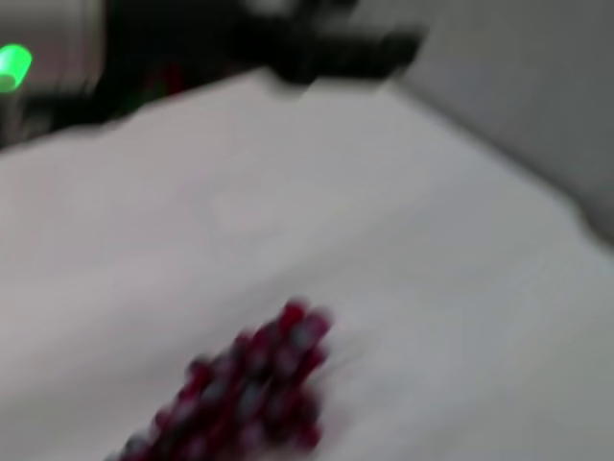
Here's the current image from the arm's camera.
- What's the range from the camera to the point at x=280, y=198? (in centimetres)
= 60.4
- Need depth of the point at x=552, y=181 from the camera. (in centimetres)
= 58.3
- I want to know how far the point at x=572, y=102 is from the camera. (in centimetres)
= 53.6
